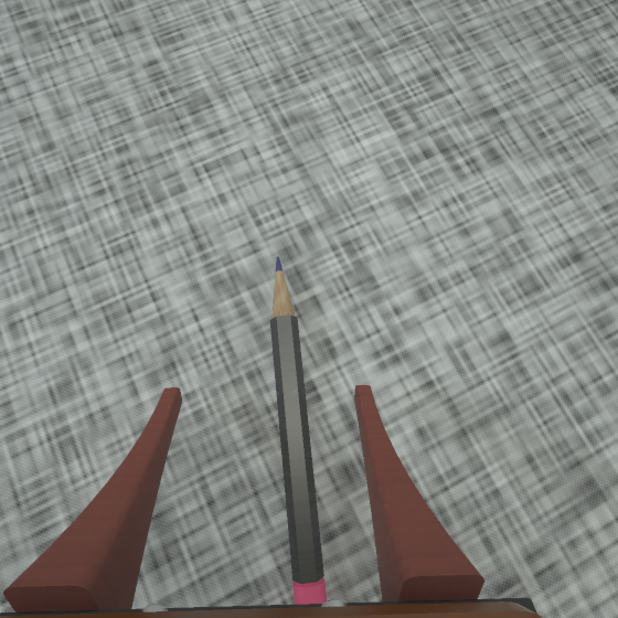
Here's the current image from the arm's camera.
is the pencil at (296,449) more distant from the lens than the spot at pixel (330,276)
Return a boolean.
False
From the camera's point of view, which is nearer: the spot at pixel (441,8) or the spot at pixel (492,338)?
The spot at pixel (492,338), I think.
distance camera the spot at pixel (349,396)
0.171 metres or so.
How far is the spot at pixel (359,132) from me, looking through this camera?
It's 0.202 metres away.
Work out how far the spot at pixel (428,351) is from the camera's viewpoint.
0.176 metres from the camera.
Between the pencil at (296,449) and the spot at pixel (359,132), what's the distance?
It comes to 0.142 metres.
